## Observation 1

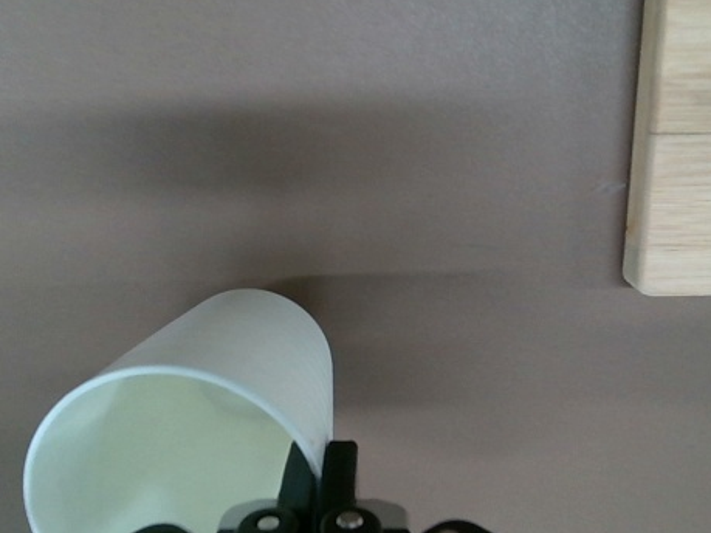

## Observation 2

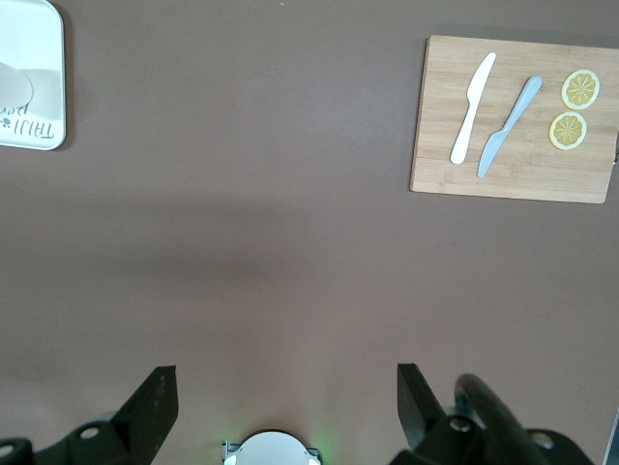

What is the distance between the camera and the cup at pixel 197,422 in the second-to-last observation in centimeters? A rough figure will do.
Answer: 21
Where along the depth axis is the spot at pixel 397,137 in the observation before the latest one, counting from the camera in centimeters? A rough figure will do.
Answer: 20
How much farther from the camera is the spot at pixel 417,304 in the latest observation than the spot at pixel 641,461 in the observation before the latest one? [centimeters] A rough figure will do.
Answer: 44
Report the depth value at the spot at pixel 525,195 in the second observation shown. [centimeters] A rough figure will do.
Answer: 63
